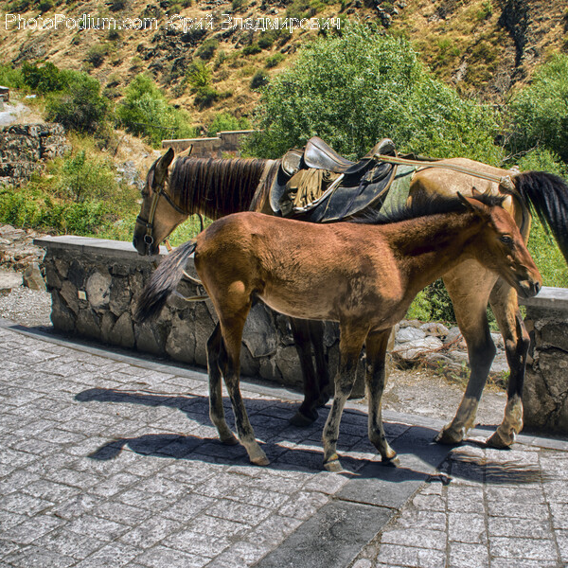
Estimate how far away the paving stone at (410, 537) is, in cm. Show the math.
Opposite edges: (382, 535), (445, 540)
Real size ~ 37.5 cm
Size in pixels = sqrt((445 - 382)**2 + (540 - 535)**2) = 63 px
Focal length ~ 650 px
Depth = focal length * real size / size in pixels = 650 * 37.5 / 63 = 386.9 cm
